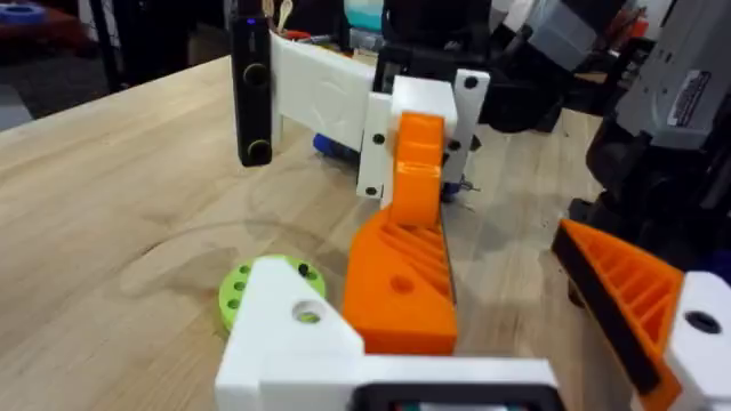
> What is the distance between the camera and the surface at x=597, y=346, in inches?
14.2 in.
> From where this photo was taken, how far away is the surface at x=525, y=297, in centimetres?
39.8 cm.
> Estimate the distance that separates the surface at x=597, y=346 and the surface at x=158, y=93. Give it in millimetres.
676 mm.
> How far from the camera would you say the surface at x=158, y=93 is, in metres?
0.657 m.
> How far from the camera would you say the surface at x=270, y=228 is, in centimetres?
43.1 cm.
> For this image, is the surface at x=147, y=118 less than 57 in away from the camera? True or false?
True.
